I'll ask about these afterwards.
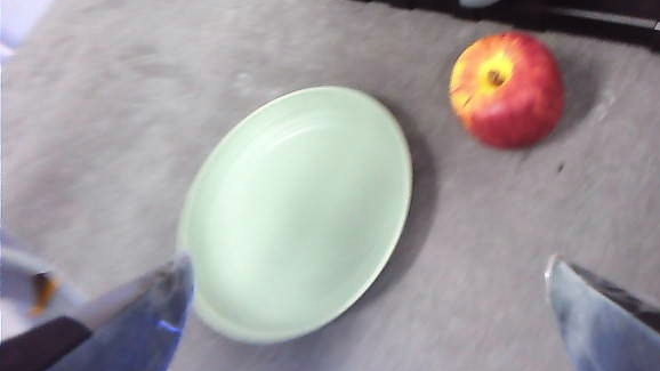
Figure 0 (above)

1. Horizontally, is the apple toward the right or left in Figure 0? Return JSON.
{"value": "right"}
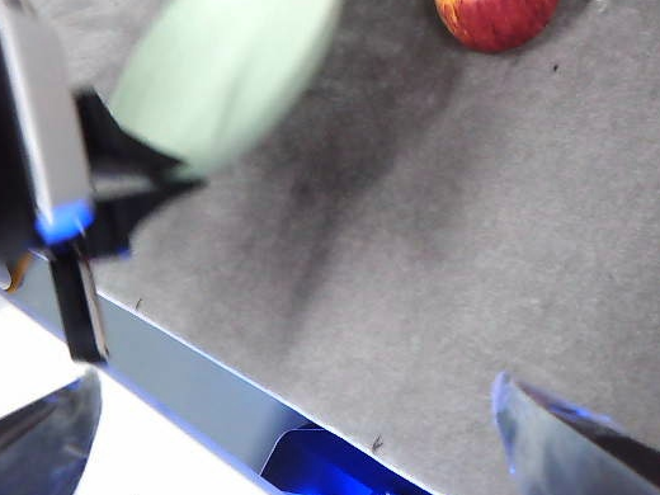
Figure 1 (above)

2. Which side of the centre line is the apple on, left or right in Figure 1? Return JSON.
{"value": "right"}
